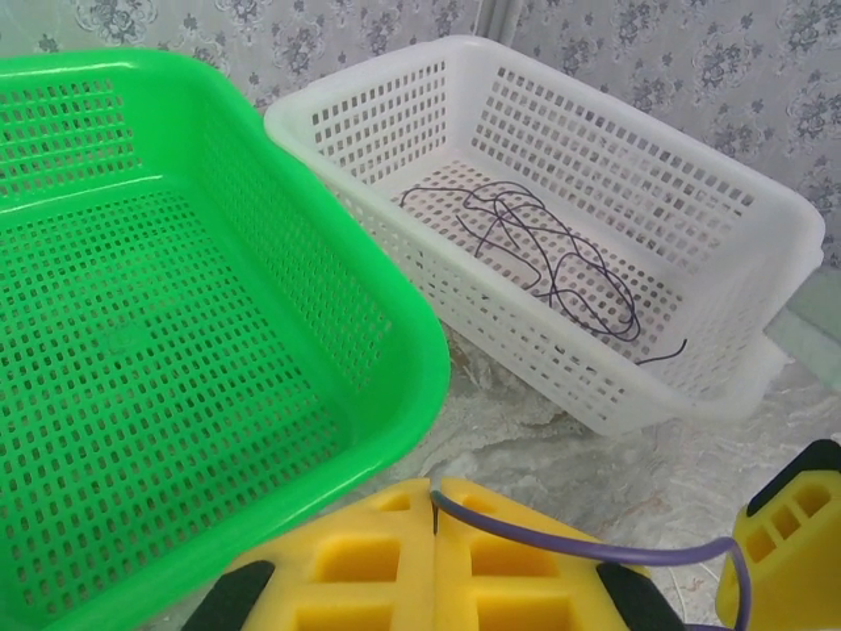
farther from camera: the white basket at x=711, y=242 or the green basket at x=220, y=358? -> The white basket is more distant.
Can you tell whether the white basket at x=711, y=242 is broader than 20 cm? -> Yes
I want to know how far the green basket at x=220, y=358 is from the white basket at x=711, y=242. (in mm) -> Just about 398 mm.
